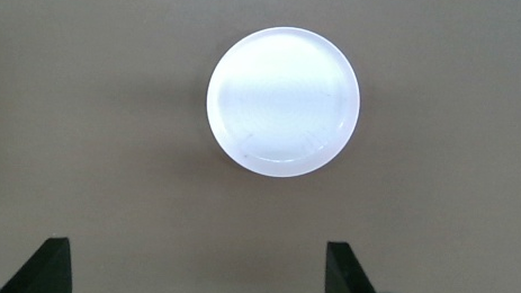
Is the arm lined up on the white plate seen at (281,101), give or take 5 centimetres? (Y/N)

N

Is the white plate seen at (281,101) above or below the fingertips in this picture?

above

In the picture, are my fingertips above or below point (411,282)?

above

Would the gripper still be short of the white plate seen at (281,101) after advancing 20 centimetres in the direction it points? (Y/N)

Y

